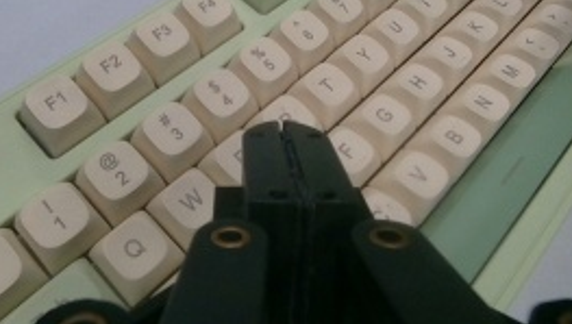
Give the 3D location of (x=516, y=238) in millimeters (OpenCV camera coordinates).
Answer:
(64, 21, 141)

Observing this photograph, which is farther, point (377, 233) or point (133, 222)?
point (133, 222)

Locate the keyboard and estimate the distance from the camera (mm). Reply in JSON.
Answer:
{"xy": [377, 59], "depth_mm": 158}

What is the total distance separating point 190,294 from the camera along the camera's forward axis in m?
0.058

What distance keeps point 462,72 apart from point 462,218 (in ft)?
0.178

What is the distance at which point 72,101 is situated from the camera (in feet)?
0.409

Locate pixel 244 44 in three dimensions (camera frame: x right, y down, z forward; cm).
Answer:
(-1.4, -3.9, 15.6)

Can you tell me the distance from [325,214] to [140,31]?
94 mm

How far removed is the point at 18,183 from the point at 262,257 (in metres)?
0.088

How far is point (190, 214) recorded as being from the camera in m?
0.121

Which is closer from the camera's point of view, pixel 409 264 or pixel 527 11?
pixel 409 264

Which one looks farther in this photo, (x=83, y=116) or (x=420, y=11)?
(x=420, y=11)

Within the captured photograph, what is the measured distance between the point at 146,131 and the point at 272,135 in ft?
0.169

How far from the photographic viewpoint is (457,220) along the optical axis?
13.6 centimetres

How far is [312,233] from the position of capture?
7.4 centimetres

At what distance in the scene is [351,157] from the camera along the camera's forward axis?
5.45 inches

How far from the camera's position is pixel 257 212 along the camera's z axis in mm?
73

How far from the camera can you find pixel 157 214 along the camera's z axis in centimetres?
12.1
